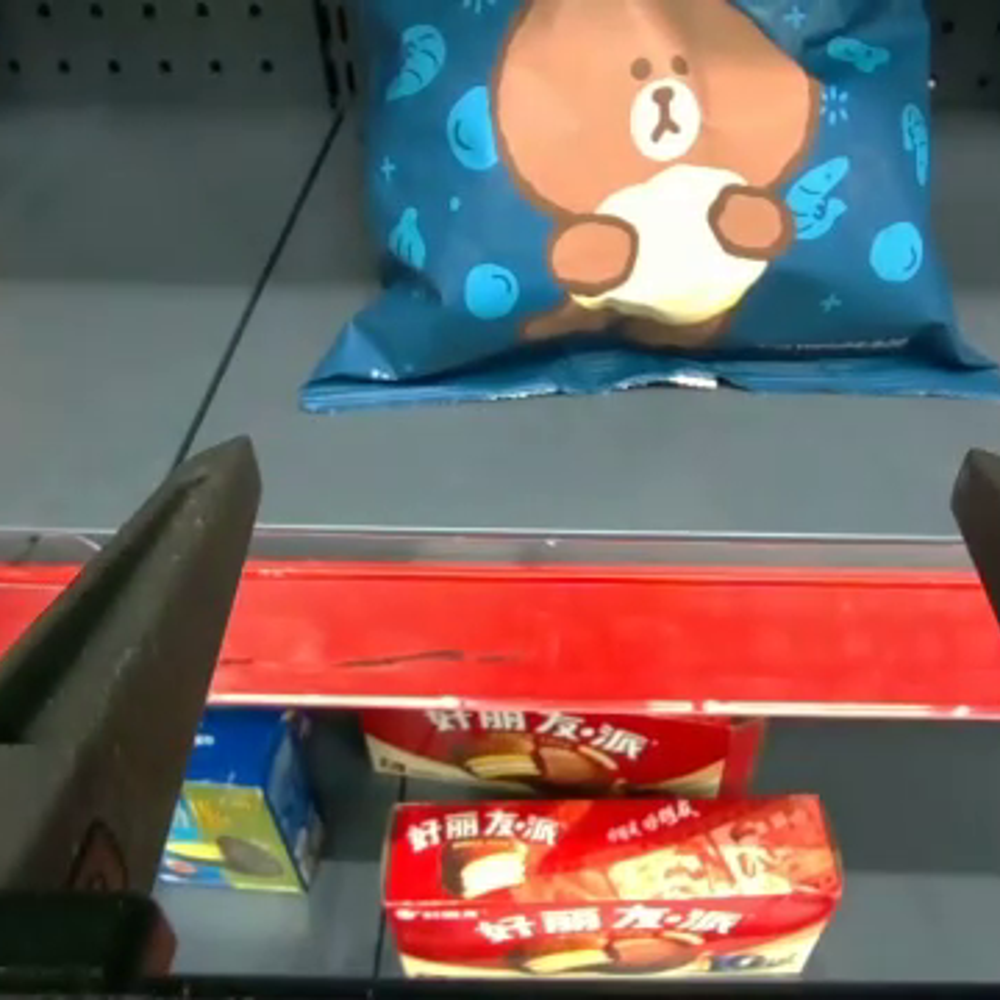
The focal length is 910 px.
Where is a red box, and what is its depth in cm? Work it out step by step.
Pixel: (598, 887)
Edge pixels: (384, 893), (839, 884)
Size in the image = √((839 - 384)² + (893 - 884)²) = 455 px
Physical size ≈ 23.8 cm
Depth = focal length × physical size / size in the image = 910 × 23.8 / 455 = 47.6 cm
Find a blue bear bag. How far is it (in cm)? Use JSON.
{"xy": [648, 156], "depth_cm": 24.0}
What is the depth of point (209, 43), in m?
0.432
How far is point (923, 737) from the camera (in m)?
0.602
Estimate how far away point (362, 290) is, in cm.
32.7
